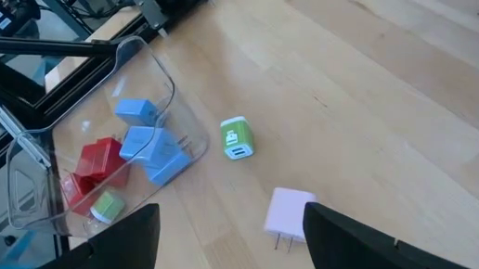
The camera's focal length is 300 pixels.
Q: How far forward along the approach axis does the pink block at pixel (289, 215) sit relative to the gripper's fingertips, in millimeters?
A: 158 mm
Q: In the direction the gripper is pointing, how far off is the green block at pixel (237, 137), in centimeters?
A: 24.1 cm
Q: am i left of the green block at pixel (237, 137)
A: yep
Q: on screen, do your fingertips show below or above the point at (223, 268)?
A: above
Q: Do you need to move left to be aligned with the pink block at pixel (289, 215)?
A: nope
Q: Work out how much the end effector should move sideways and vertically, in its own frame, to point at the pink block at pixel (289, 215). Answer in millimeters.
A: right: 68 mm and down: 91 mm
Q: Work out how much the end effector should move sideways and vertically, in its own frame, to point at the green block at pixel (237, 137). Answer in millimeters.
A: right: 24 mm and down: 37 mm
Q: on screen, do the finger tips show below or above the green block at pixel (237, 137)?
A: below
